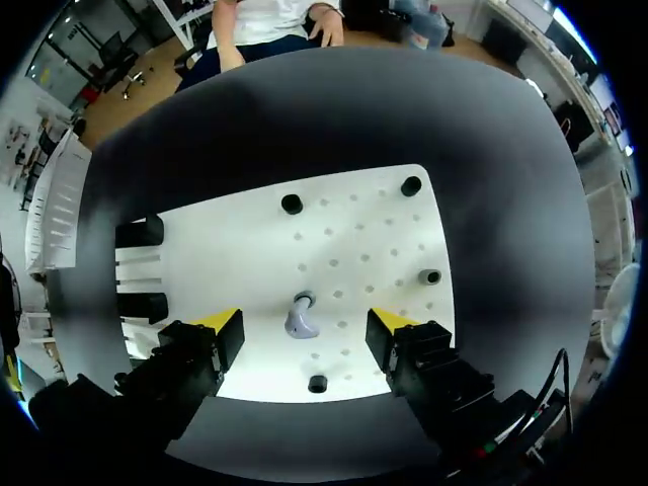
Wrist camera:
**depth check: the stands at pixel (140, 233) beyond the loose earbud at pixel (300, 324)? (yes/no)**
Yes

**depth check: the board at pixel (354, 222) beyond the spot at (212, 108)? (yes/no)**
No

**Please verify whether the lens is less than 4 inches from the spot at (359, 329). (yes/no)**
No

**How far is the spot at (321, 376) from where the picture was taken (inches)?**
Around 4.7 inches

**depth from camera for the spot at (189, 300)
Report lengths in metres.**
Around 0.138 metres

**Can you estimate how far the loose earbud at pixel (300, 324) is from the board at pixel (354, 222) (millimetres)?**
Around 72 millimetres

